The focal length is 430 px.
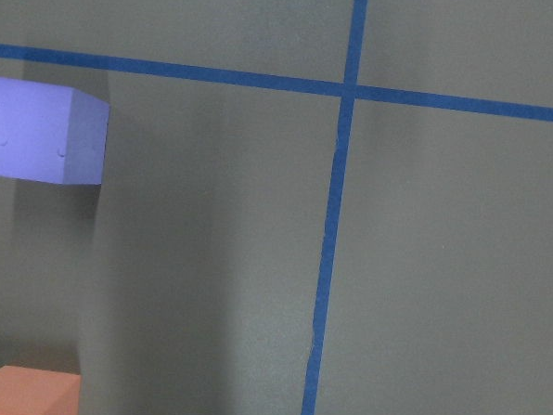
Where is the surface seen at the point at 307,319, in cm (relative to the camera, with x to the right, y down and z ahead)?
(2.4, 8.7, 33.4)

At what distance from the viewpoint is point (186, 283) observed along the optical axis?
33.1 cm

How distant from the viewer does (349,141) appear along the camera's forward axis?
32.6 cm

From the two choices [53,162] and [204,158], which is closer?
[53,162]

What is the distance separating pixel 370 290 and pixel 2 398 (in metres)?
0.27

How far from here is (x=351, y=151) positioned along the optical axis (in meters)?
0.33

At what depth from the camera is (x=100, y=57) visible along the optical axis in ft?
1.05

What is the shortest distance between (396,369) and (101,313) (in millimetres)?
234

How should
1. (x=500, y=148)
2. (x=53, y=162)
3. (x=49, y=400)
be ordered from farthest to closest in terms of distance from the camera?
(x=500, y=148), (x=49, y=400), (x=53, y=162)

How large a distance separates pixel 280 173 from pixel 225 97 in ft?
0.23

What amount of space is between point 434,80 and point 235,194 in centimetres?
17.4

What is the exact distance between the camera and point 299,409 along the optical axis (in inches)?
13.31

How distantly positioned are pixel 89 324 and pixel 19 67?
0.20 m

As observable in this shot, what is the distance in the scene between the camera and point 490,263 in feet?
1.09

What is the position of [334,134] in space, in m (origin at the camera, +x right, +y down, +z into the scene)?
(0.044, -0.056, 0.325)

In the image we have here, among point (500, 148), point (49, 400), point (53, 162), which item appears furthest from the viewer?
point (500, 148)

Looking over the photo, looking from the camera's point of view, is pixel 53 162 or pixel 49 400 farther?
pixel 49 400

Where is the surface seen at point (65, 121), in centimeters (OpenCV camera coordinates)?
(-13.1, -5.3, 26.3)

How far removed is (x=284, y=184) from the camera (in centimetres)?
32.7

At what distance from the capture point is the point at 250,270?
1.086ft

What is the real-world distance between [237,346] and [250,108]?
0.605ft

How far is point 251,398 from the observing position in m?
0.34

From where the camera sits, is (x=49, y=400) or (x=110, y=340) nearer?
(x=49, y=400)
